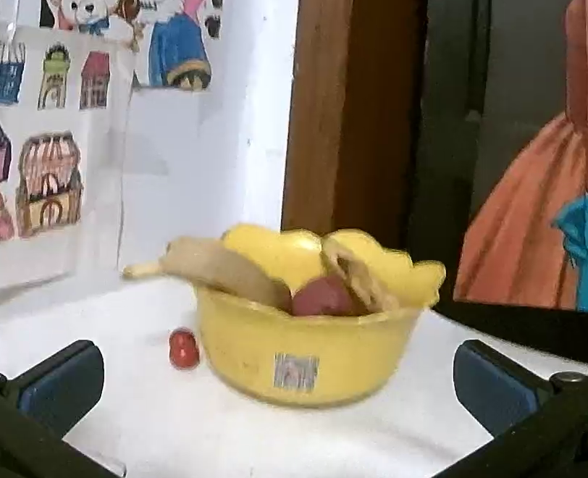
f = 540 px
- How much distance separates the camera from the spot at <498, 184> in meters? Answer in a sentence.
- I'd say 0.862 meters.
- How far is the spot at <163, 238> from me, looking through this camera in meters? Answer in a sentence.
- I'd estimate 0.668 meters.
- how far past the spot at <224, 383> is the spot at <397, 156>, depth-wise
Measure in meters. Tell me briefly.
- by 0.404 meters
- Which of these two is further from the camera: the spot at <184, 300>, the spot at <557, 348>? Tell me briefly.
- The spot at <557, 348>, by depth.
